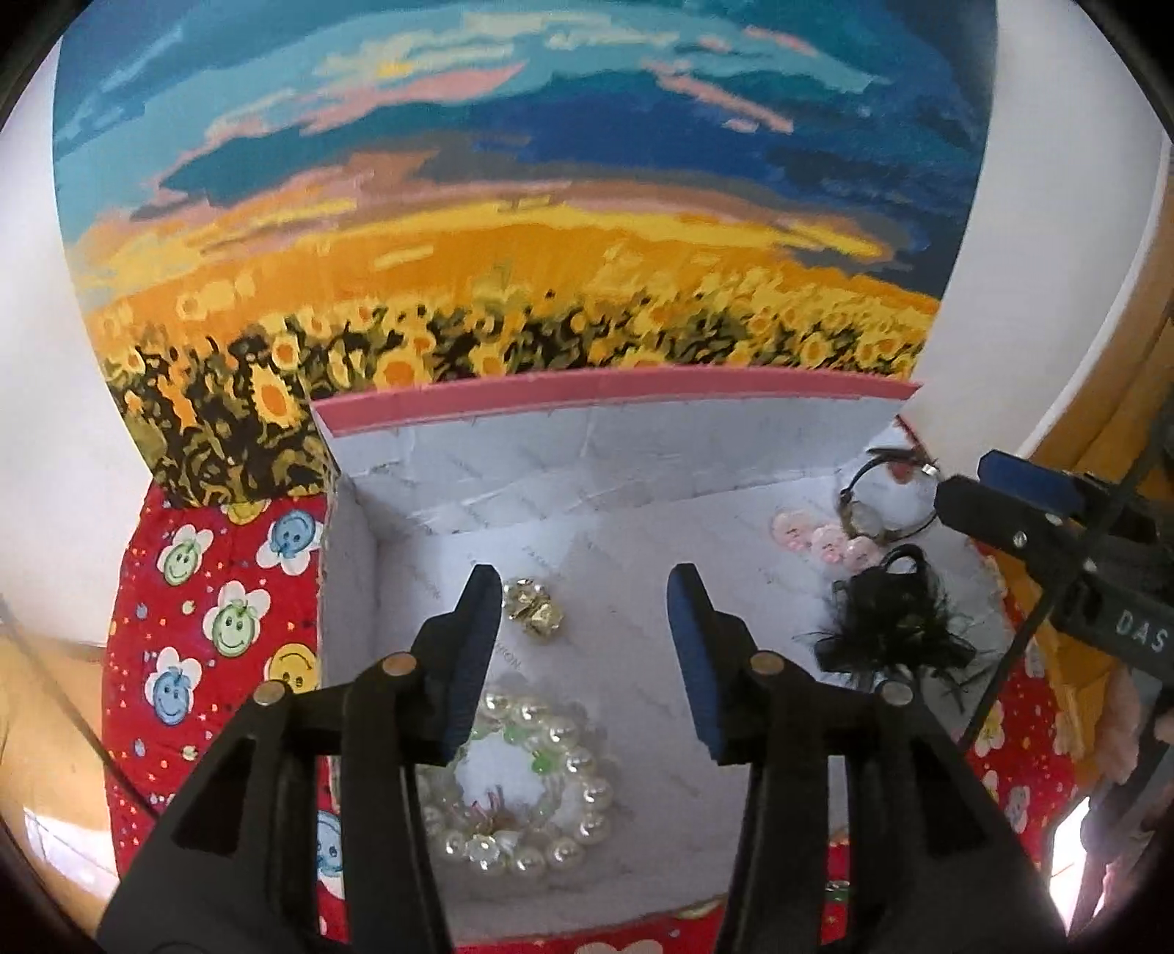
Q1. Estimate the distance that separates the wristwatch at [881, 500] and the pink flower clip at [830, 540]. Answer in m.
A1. approx 0.051 m

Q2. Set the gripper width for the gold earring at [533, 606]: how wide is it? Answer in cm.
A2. It's about 1.9 cm across.

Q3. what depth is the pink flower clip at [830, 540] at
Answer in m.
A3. The depth is 0.213 m.

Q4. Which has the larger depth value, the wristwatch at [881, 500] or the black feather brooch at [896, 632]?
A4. My answer is the wristwatch.

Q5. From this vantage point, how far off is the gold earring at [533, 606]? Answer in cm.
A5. About 17.7 cm from the camera.

